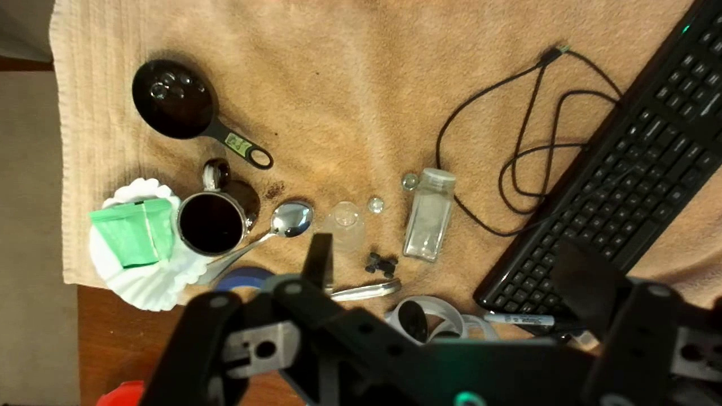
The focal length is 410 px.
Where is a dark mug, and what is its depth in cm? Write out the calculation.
Position in the image: (219, 212)
Opposite edges: (195, 251), (237, 180)
Apparent span = √((237 − 195)² + (251 − 180)²) = 82 px
Actual span ≈ 9.4 cm
Depth = focal length × actual span ÷ apparent span = 410 × 9.4 ÷ 82 = 47.0 cm
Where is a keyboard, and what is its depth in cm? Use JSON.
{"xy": [630, 182], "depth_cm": 47.3}
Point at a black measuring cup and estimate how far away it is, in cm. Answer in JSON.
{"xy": [174, 96], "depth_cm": 48.1}
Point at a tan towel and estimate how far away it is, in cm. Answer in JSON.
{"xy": [342, 76], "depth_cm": 47.4}
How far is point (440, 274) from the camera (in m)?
0.531
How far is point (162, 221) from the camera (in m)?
0.503
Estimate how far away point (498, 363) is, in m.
0.090
